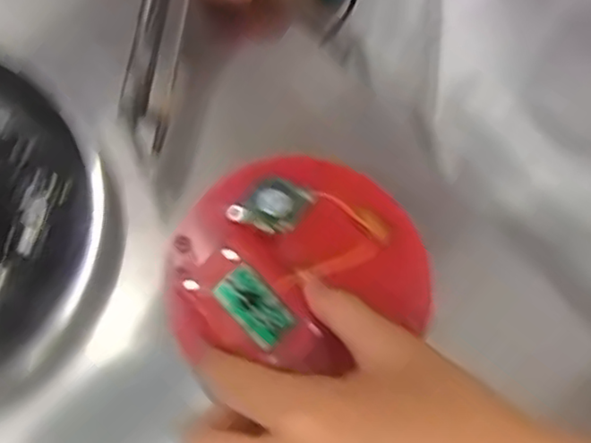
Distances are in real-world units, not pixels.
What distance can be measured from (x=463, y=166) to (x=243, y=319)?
203mm

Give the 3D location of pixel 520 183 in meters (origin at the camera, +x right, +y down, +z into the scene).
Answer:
(0.130, -0.024, 0.430)

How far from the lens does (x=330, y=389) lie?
250 mm

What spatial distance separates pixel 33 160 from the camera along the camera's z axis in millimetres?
331

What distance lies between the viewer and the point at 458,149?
0.443m

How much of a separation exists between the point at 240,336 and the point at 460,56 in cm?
21.6

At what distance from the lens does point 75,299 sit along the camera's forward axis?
0.941 ft

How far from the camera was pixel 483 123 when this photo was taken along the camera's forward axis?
42.6 centimetres

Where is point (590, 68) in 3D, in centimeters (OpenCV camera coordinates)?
(14.3, -7.7, 36.3)

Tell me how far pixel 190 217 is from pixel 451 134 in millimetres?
187

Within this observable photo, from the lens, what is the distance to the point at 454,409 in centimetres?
24.5

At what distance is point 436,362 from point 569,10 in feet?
0.647

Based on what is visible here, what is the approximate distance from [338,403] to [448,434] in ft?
0.119

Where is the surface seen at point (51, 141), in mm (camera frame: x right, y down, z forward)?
(-129, -42, 341)

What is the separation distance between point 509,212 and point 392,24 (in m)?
0.152

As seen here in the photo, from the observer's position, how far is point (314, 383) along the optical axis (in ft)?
0.824

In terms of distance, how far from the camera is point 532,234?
44.6cm

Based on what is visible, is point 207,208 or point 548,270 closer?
point 207,208

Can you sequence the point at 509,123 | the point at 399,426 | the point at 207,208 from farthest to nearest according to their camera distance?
the point at 509,123, the point at 207,208, the point at 399,426

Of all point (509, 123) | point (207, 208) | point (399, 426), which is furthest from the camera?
point (509, 123)

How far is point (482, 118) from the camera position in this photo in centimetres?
42.5
